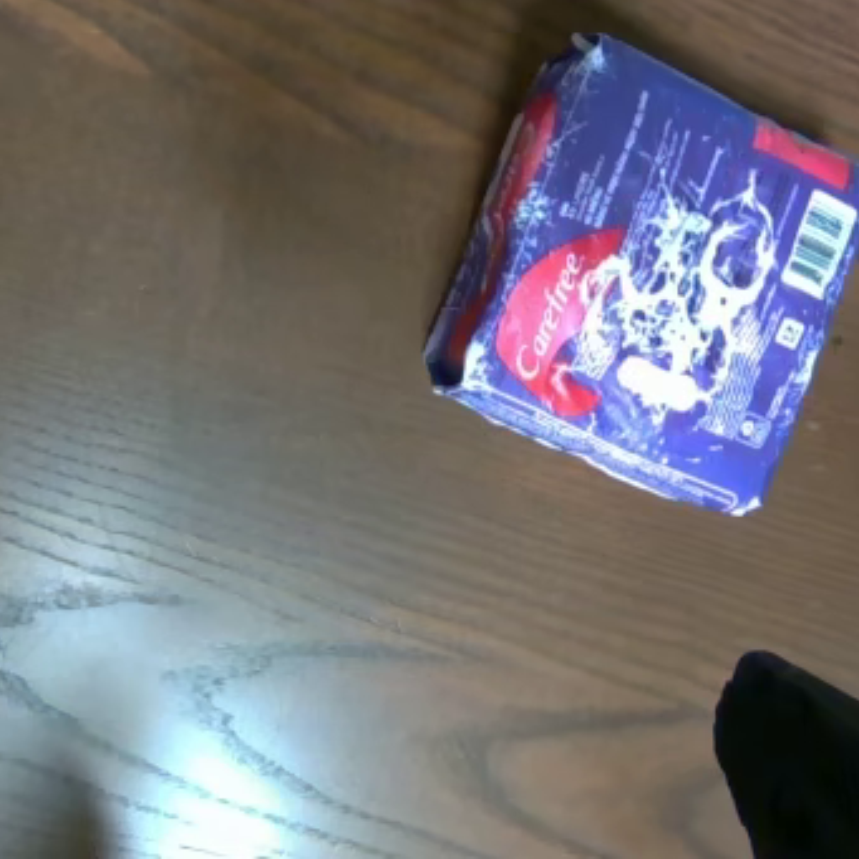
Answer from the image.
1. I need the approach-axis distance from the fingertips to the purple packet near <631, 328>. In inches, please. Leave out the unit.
6.9
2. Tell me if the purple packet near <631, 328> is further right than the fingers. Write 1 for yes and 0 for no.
1
